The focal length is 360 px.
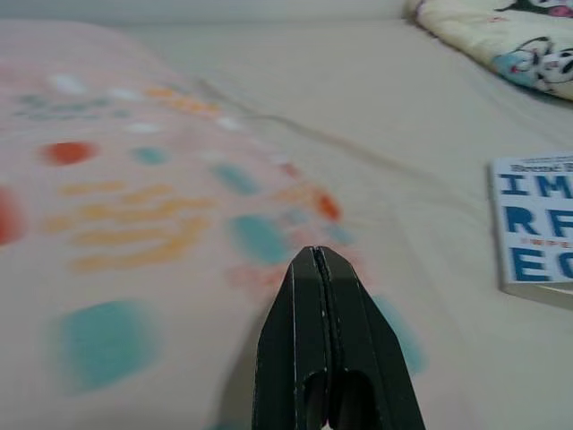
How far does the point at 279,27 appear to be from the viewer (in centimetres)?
81.7

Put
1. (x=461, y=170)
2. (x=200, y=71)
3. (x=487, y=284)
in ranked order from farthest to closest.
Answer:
(x=200, y=71)
(x=461, y=170)
(x=487, y=284)

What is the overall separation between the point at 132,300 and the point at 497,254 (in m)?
0.33

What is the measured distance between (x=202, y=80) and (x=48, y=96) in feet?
1.29

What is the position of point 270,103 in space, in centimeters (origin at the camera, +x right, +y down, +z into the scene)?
(-2.2, -15.5, 52.8)

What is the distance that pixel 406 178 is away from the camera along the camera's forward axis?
0.41 m

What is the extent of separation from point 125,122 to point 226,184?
0.08m

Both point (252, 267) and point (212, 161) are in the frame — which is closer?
point (252, 267)

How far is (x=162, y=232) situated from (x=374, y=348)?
0.09 m

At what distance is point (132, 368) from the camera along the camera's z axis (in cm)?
9.0

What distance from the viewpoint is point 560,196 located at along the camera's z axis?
363 millimetres

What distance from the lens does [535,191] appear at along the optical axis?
37.6cm

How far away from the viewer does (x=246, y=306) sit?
0.11m

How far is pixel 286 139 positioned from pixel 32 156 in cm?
33.5

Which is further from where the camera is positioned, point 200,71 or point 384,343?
point 200,71

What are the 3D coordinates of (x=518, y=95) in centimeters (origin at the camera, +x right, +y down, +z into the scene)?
(37.9, -18.7, 58.6)

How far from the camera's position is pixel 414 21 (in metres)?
0.87

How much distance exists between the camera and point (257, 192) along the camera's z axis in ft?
0.53

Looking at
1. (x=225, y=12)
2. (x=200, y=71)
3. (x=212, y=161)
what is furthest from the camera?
(x=225, y=12)

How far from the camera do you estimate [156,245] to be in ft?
0.40

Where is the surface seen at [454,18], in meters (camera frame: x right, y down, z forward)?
(0.370, -0.421, 0.791)

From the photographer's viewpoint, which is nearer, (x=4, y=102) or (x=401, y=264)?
(x=4, y=102)
